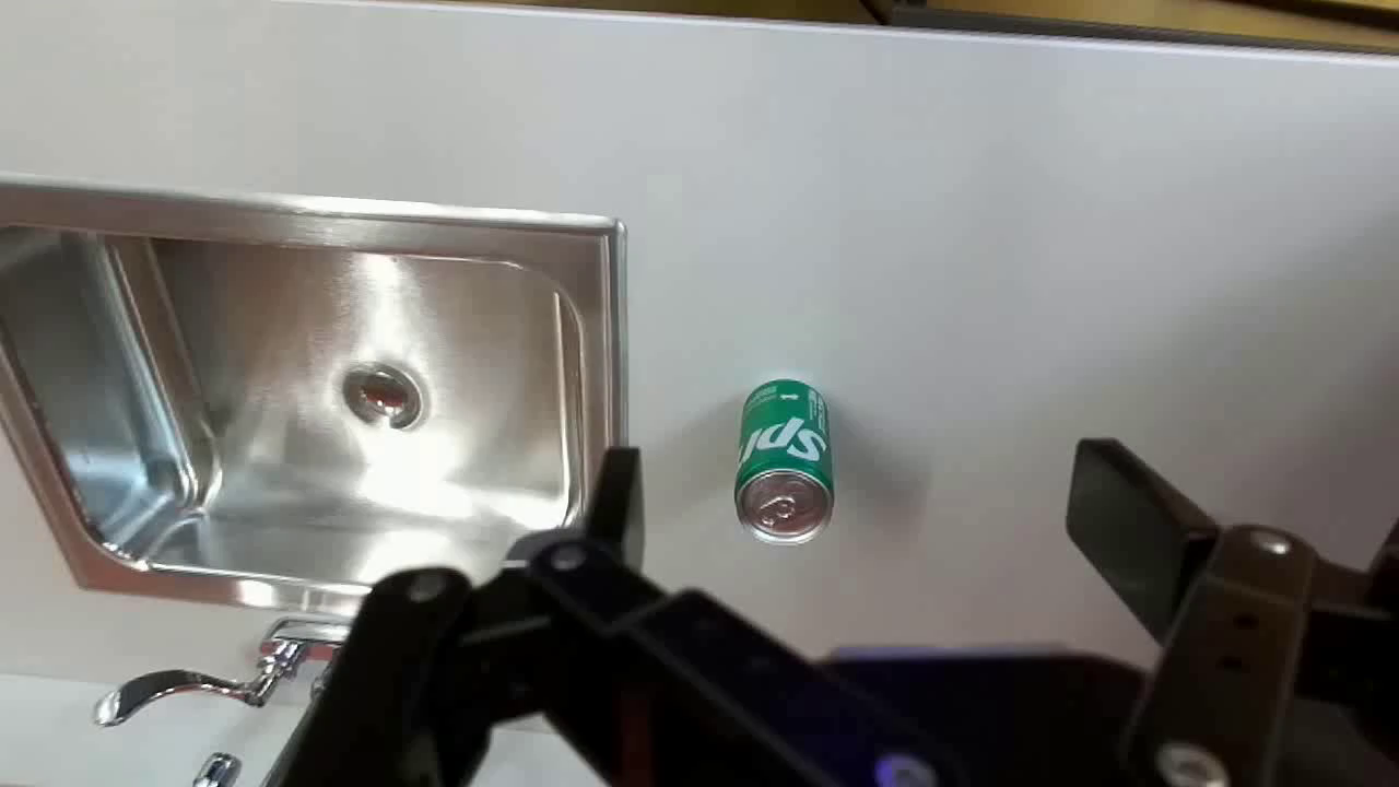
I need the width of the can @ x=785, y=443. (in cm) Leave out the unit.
5.8

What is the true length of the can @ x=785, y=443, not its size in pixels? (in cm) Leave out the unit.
10.6

